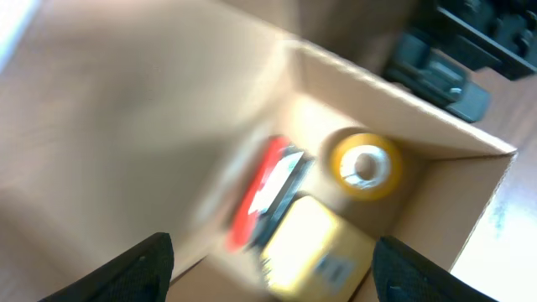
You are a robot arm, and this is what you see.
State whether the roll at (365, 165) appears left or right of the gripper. right
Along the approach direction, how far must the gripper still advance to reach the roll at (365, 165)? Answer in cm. 14.3
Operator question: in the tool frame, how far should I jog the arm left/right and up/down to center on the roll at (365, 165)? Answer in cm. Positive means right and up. 8.5, -4.6
